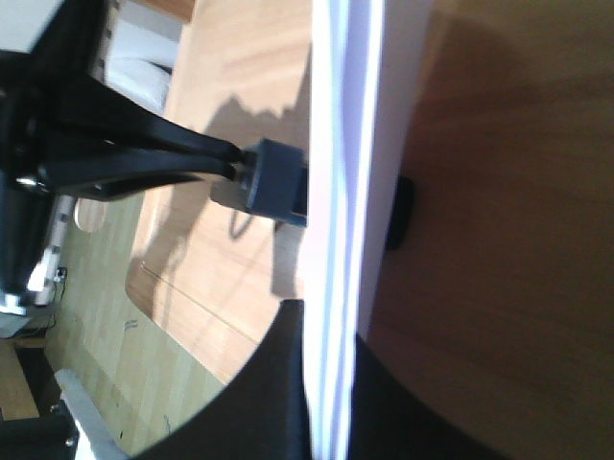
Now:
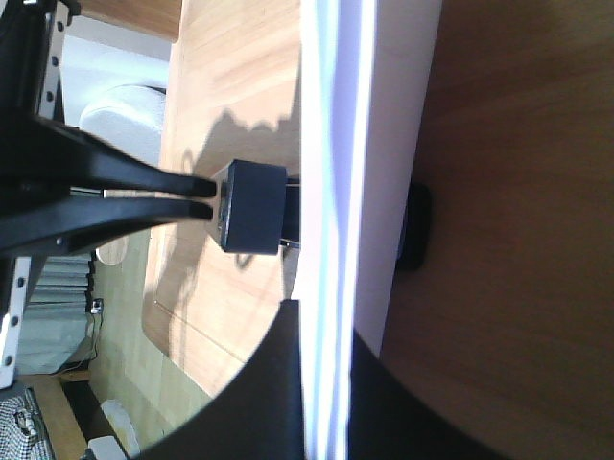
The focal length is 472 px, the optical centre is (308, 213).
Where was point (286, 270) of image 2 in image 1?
[276, 244]
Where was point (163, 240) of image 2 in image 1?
[156, 209]
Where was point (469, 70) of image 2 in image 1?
[455, 89]
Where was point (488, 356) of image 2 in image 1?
[443, 322]
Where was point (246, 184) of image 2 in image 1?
[266, 159]
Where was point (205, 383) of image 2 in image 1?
[187, 342]
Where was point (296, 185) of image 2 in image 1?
[302, 167]
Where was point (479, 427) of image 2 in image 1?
[429, 379]
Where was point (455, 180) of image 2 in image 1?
[433, 178]
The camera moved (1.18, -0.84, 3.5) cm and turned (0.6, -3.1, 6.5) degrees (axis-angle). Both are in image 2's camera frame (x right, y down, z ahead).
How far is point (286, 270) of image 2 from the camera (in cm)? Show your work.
Match in image 1: (276, 244)
Lens distortion: small
With the camera's turn undone = (276, 244) rotated by (-0.6, 3.1, -6.5) degrees = (306, 251)
Parallax in x = 306 - 286 = 20 px
Pixels from centre = 306 - 308 = -2 px
Depth = (focal length × move right - pixels from centre × move ahead) / parallax = (472 × 1.18 - (-2) × 3.5) / 20 = (556.96 - (-7)) / 20 = 563.96 / 20 = 28.2 cm
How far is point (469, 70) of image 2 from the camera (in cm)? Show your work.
Match in image 1: (455, 89)
Lens distortion: small
With the camera's turn undone = (455, 89) rotated by (-0.6, 3.1, -6.5) degrees = (468, 75)
Parallax in y = 75 - 70 = 5 px, too small to triangulate
Depth ≈ 18.7 cm
